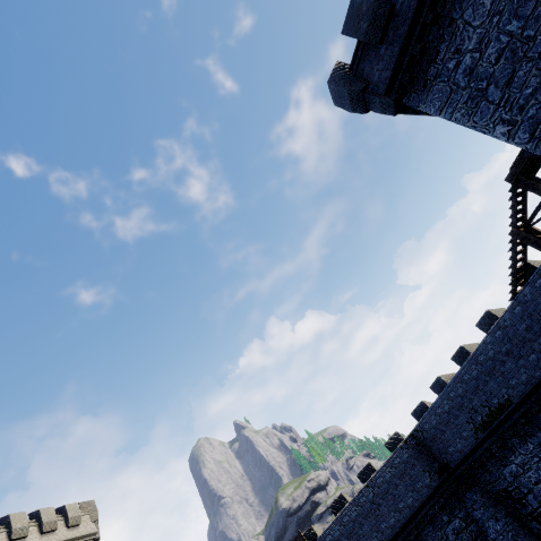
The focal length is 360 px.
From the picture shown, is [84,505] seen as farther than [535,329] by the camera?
Yes

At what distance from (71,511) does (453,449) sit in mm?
32600

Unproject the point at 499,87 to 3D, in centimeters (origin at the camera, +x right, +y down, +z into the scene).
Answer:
(752, -604, 1147)

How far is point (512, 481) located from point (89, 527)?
1366 inches

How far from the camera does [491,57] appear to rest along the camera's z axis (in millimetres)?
11402

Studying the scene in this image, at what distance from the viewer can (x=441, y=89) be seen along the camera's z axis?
1279 cm

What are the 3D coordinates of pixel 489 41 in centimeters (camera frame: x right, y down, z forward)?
(716, -752, 1133)

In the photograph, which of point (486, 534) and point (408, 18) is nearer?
point (408, 18)

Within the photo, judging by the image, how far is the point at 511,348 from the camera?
53.6ft

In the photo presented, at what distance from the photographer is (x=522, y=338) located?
52.1 ft

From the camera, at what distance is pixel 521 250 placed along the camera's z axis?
16.7 m

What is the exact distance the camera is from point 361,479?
25.9 m

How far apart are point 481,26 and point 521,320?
11689 mm

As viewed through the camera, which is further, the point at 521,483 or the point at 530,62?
the point at 521,483

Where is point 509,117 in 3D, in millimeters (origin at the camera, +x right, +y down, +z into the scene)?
(7822, -5053, 11488)

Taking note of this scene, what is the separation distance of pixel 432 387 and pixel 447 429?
17.3 ft

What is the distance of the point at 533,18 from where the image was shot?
1036cm

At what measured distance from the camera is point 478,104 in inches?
475

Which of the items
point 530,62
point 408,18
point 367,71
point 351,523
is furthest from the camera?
point 351,523

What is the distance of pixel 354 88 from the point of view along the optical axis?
47.3 ft

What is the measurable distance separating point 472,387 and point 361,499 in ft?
30.9

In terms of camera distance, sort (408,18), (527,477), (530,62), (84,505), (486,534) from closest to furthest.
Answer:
1. (530,62)
2. (408,18)
3. (527,477)
4. (486,534)
5. (84,505)

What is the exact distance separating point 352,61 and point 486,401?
16.9 m
